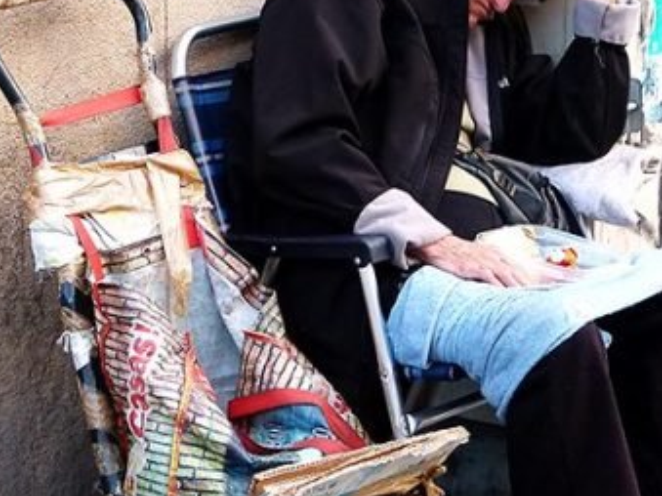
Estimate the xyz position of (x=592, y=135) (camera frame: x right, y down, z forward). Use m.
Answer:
(0.50, -0.22, 4.03)

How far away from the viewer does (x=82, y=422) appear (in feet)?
12.9

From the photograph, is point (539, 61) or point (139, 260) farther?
point (539, 61)

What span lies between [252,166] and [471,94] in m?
0.61

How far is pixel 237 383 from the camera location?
361 cm

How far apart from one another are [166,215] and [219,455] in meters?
0.44

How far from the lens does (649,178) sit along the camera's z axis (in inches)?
176

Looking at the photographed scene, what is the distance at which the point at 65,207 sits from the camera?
341 centimetres

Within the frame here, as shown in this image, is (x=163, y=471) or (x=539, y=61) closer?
(x=163, y=471)

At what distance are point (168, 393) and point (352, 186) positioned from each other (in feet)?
1.59

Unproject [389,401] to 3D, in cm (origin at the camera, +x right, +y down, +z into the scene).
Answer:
(10, 25, 346)

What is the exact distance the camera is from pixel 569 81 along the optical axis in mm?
4009

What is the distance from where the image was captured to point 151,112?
367cm

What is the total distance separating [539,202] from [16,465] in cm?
110

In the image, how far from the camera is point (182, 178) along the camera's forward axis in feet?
11.8

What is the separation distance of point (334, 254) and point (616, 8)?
34.0 inches

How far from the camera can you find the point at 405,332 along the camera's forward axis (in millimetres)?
3495

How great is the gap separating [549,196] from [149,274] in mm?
963

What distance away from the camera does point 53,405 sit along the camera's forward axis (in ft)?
12.7

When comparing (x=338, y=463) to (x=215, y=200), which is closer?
(x=338, y=463)

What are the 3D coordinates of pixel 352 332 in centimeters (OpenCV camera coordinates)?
(4, 14, 357)
